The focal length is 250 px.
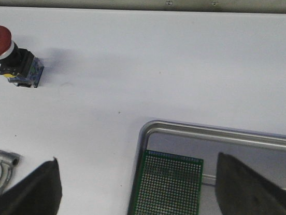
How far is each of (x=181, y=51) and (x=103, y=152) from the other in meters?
0.15

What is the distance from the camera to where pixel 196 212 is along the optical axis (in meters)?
0.23

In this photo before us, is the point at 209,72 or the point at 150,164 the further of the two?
the point at 209,72

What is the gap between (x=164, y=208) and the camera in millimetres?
240

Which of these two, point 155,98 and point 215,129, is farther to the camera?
point 155,98

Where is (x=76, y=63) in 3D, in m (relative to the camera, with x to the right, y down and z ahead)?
(-0.086, -0.056, 0.325)

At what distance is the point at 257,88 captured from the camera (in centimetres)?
27.9

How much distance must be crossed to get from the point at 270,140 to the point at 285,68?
8.7 centimetres

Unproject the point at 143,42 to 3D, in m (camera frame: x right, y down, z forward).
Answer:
(0.001, -0.083, 0.323)

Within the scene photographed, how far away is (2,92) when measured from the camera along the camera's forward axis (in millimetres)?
323

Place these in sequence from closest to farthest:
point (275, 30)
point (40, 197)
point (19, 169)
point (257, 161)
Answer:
1. point (40, 197)
2. point (257, 161)
3. point (19, 169)
4. point (275, 30)

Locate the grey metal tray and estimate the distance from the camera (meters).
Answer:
[218,135], 0.261 meters

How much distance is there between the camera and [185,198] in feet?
0.79

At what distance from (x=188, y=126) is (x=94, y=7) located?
8.69 inches

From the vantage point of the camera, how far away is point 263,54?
29.2 cm

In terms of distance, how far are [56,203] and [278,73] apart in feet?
0.86

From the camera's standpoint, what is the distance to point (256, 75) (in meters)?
0.28

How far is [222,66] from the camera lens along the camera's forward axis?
0.966 feet

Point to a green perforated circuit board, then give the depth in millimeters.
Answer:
[168,193], 245 millimeters
